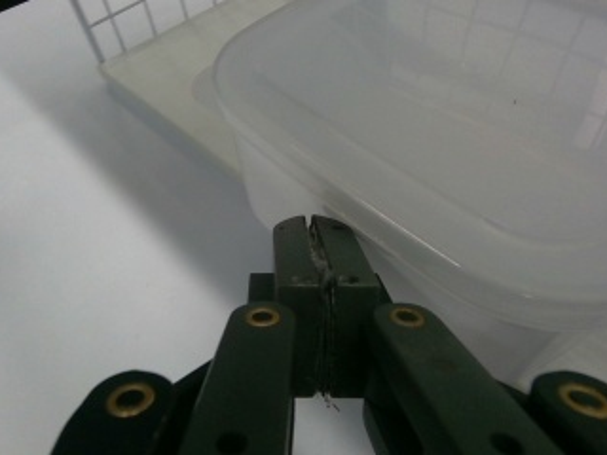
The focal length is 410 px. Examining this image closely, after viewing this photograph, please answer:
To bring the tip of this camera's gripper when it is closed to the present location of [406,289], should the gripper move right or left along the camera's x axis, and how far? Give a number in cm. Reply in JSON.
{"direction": "right", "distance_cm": 2.5}

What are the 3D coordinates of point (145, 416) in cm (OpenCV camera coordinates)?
(-2.1, 2.5, 5.3)

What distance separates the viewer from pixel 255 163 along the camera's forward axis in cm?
14.8

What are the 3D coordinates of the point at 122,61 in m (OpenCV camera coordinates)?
(-0.110, -0.101, 0.243)

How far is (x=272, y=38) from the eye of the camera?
162 mm

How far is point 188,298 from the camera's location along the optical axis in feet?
0.536

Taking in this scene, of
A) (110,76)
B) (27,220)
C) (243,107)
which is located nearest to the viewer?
(243,107)

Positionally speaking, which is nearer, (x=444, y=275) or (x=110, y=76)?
(x=444, y=275)

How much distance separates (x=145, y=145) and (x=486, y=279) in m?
0.190

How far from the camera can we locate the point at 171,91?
21.8 cm

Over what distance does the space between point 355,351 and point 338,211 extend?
0.038 meters

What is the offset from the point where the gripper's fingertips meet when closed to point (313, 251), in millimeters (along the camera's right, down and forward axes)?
(2, -1, -17)

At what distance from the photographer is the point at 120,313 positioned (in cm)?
16.0

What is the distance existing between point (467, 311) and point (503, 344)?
0.039ft

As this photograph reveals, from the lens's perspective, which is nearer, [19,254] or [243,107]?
[243,107]

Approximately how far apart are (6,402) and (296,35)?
177 mm

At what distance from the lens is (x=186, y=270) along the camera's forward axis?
171mm

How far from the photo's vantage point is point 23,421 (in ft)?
0.451

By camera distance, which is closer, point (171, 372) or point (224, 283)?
point (171, 372)

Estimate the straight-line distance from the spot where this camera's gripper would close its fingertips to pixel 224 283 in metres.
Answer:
0.065

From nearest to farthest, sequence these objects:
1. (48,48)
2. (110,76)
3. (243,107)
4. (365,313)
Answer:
1. (365,313)
2. (243,107)
3. (110,76)
4. (48,48)

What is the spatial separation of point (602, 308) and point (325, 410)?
0.089m

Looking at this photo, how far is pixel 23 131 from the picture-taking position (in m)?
0.229

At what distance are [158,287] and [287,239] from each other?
89 mm

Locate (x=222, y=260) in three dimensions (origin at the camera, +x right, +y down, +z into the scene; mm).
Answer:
(-34, 14, 173)

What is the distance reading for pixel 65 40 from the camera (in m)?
0.288

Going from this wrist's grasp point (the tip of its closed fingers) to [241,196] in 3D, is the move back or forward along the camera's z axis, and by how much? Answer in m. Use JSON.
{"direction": "forward", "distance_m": 0.080}
